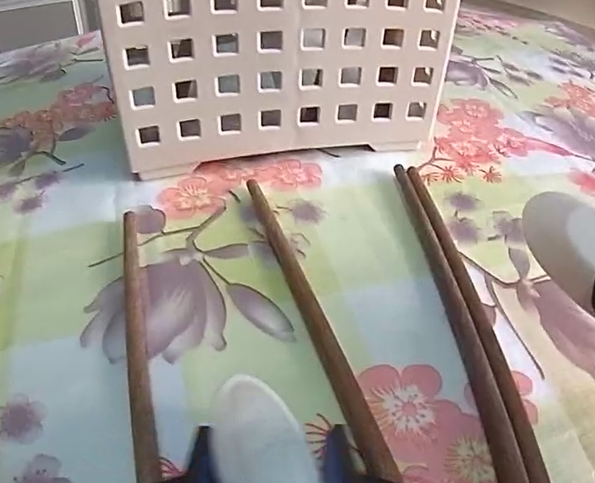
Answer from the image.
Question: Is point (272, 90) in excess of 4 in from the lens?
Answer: Yes.

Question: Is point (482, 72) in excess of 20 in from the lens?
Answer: No.

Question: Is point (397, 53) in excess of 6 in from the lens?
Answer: Yes.

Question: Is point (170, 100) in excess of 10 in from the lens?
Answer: No.

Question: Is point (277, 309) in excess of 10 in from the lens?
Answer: No.

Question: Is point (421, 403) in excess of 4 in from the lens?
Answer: Yes.

